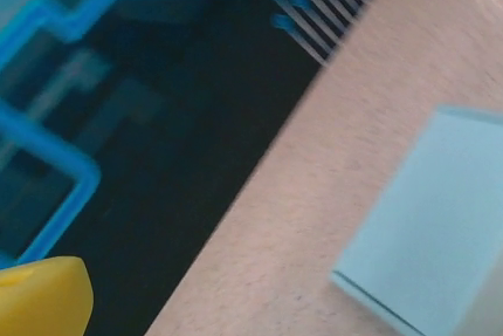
From the wrist camera, does the paper box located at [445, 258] show up left or right of the gripper? Answer: right
How far does the hand need to go straight ahead to be even with the paper box? (in mm) Answer: 134mm
